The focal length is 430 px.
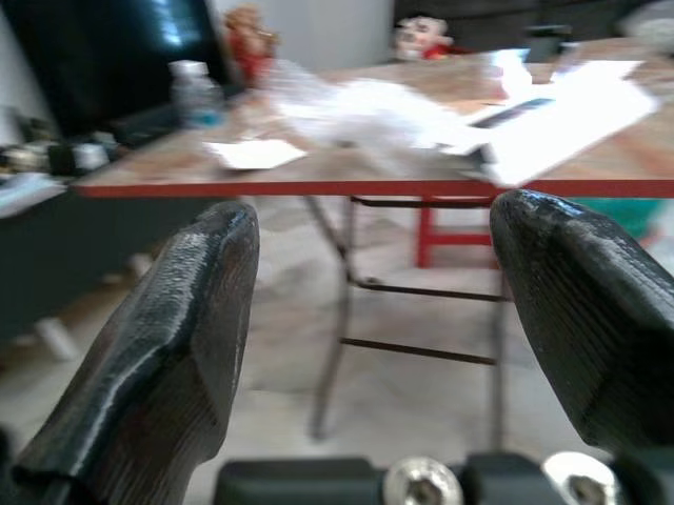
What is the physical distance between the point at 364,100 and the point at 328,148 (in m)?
0.09

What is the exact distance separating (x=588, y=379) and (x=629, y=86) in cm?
60.2

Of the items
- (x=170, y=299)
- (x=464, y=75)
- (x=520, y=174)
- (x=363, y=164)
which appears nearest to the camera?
(x=170, y=299)

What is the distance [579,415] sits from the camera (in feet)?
0.23

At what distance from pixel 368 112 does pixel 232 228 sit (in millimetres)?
473

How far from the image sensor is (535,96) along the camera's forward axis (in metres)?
0.51

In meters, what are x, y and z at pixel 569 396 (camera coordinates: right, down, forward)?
(0.040, 0.026, 0.073)

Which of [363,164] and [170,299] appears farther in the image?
[363,164]

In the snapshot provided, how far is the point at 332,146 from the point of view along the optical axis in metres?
0.58

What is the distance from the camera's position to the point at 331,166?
1.723 feet

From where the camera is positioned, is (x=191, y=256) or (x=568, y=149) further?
(x=568, y=149)

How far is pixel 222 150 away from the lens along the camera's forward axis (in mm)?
596

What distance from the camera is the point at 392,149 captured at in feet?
1.67

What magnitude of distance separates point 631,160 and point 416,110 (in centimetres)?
23.2

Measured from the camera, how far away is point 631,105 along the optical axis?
19.66 inches

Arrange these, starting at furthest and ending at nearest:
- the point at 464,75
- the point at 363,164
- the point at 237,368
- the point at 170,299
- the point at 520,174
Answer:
1. the point at 464,75
2. the point at 363,164
3. the point at 520,174
4. the point at 237,368
5. the point at 170,299

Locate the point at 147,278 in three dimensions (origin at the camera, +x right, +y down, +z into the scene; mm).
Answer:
(-28, 5, 63)

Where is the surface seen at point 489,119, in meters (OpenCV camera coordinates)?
(0.165, -0.139, 0.461)

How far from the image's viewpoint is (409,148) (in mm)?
500

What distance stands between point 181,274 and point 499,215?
0.07 meters

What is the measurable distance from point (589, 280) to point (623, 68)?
0.65 metres

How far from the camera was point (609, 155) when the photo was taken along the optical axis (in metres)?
0.42
